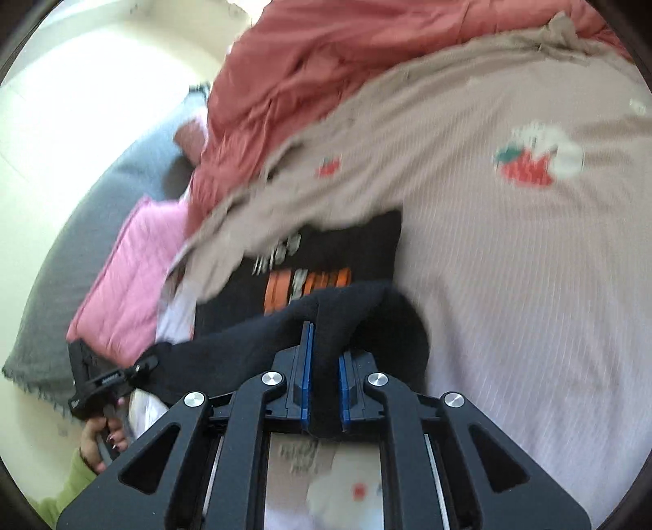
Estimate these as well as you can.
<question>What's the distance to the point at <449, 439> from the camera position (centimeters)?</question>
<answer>It's 5.0 cm away.</answer>
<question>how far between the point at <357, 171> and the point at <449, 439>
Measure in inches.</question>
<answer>13.1 in or so.</answer>
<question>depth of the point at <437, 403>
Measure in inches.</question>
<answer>The point at <437, 403> sits about 2.6 in away.</answer>
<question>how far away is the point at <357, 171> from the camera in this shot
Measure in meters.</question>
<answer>It's about 0.327 m away.</answer>
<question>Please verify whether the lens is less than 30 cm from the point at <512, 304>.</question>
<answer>Yes.</answer>
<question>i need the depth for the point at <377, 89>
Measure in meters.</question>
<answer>Somewhere near 0.370 m.</answer>
